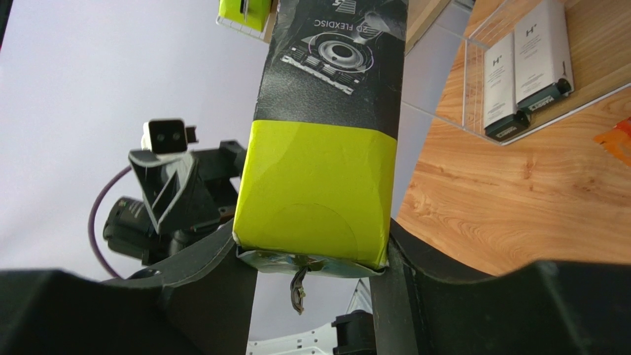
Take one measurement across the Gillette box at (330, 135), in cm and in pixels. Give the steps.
Actual size: about 4.8 cm
Endpoints: (251, 128), (396, 141)
Size in the image = sqrt((396 - 251)^2 + (141 - 128)^2) = 146 px
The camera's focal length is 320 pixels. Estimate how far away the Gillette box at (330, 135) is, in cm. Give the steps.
Distance from the camera = focal length * actual size / size in the image = 320 * 4.8 / 146 = 10.5 cm
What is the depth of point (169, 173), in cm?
28.4
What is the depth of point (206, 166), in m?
0.36
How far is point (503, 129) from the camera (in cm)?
47.8
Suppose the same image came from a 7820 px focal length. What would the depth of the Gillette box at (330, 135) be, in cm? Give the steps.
Distance from the camera = focal length * actual size / size in the image = 7820 * 4.8 / 146 = 257.1 cm
